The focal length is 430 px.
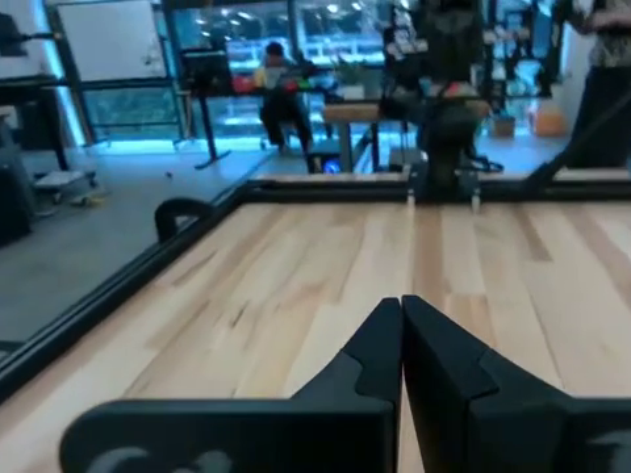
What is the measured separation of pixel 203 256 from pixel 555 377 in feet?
1.534

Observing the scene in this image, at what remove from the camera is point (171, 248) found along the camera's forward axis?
0.615 meters

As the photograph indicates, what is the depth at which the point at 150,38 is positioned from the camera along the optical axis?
4.397 m

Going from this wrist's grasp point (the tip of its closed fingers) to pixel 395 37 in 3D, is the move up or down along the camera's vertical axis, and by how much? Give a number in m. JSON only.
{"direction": "up", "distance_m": 0.275}

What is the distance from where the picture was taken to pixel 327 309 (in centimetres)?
45.7

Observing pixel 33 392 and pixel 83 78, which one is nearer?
pixel 33 392

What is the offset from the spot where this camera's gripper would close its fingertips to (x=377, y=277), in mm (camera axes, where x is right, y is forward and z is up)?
(55, 403, -30)

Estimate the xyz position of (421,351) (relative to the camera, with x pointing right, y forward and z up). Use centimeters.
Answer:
(2.0, 7.9, -2.2)

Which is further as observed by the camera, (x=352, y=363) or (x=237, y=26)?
(x=237, y=26)

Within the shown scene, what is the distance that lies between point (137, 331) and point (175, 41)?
14.624ft

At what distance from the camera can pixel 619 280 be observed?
1.453ft

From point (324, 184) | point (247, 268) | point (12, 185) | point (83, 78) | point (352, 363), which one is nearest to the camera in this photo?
point (352, 363)

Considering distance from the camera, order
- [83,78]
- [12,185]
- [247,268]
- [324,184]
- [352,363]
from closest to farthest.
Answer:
[352,363] < [247,268] < [324,184] < [12,185] < [83,78]

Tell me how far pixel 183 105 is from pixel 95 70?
97.6 cm

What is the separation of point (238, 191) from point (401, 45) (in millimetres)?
415

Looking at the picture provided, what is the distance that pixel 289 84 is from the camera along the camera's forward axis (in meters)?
3.709

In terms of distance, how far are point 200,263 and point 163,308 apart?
0.113 m

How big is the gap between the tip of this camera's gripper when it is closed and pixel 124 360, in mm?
378

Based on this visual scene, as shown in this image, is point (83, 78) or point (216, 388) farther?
point (83, 78)

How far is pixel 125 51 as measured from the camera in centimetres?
449.2

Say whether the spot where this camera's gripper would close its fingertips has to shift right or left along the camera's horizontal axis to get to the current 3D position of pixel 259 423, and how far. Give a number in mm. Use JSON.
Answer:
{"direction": "left", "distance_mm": 26}

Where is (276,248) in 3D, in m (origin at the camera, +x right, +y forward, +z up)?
(-0.054, 0.621, -0.018)

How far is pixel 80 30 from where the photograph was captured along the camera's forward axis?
4.487 m

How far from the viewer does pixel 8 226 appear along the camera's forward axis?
318.9cm

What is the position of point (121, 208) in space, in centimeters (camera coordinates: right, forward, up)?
(-159.3, 369.2, 23.3)

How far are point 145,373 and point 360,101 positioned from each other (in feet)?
7.157

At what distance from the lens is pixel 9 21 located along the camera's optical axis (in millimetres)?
4002
